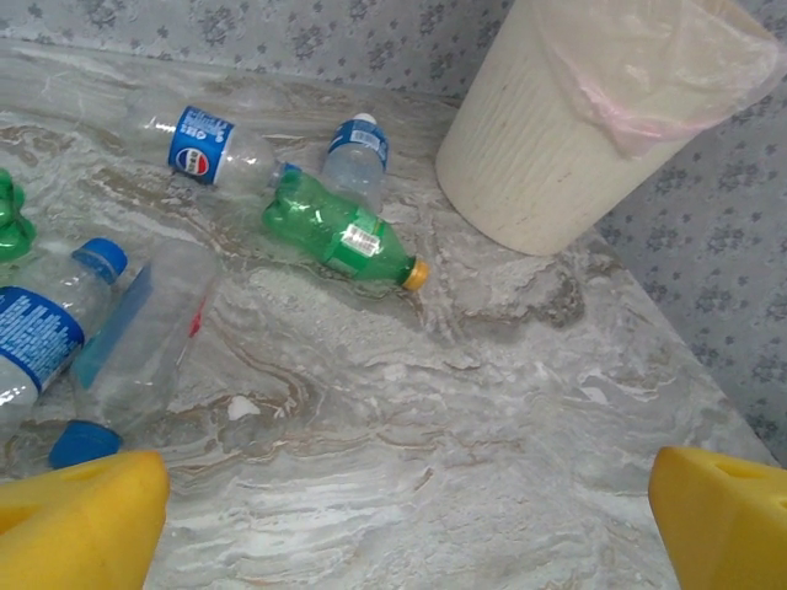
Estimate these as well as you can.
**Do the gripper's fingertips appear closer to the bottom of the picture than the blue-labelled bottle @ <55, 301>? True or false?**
True

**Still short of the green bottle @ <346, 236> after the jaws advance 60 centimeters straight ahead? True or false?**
False

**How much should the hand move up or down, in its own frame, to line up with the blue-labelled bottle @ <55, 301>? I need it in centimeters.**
5.2 centimeters down

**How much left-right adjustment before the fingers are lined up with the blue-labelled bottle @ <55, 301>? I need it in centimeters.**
20.5 centimeters to the left

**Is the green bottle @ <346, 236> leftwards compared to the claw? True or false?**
True

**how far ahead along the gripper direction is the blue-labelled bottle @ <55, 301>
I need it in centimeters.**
18.1 centimeters

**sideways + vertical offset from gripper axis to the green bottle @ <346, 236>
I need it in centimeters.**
5.1 centimeters to the left and 6.3 centimeters down

